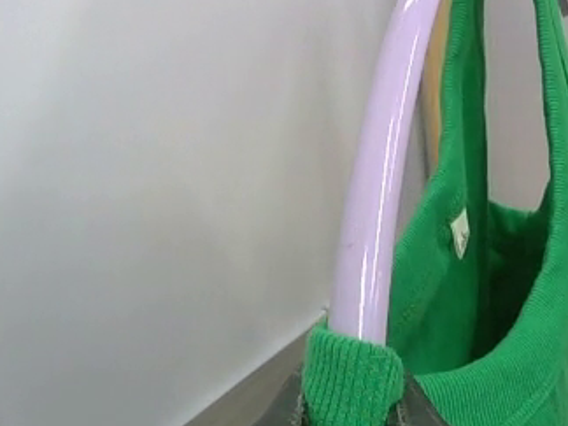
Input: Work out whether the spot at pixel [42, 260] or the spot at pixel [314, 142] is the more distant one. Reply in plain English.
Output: The spot at pixel [314, 142] lies farther out.
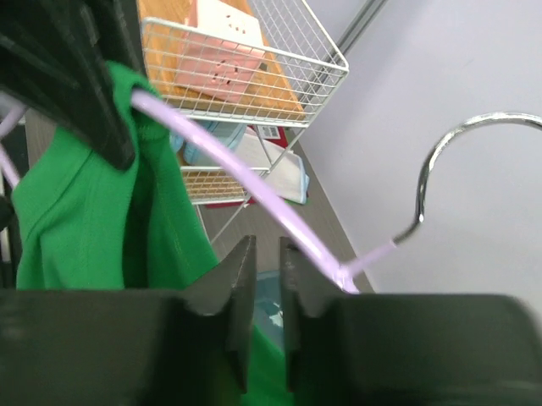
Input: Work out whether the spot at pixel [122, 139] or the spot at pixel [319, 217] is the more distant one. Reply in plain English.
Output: The spot at pixel [319, 217] lies farther out.
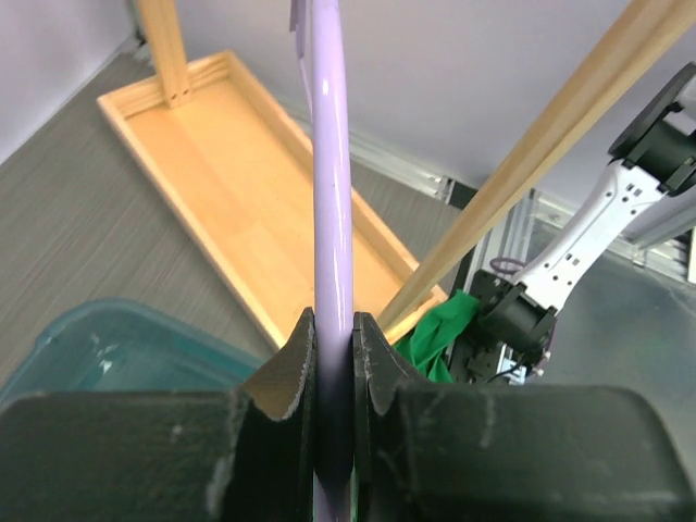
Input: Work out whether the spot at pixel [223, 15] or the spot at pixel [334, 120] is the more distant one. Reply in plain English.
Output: The spot at pixel [223, 15] lies farther out.
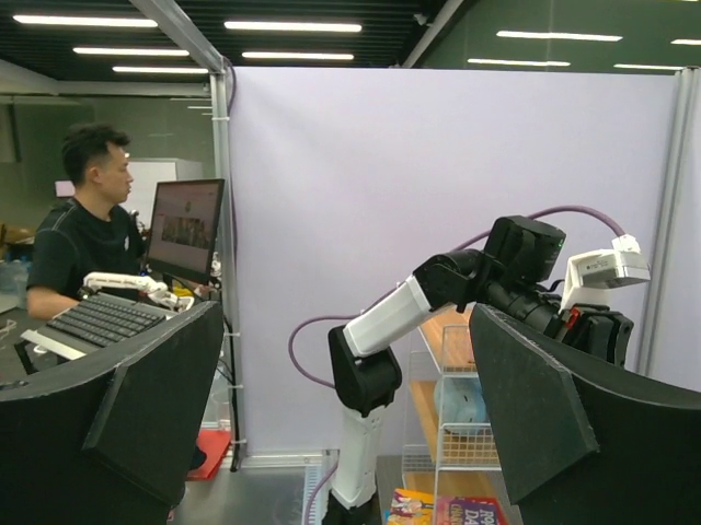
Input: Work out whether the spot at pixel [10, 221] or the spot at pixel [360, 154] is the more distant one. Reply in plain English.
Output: The spot at pixel [10, 221] lies farther out.
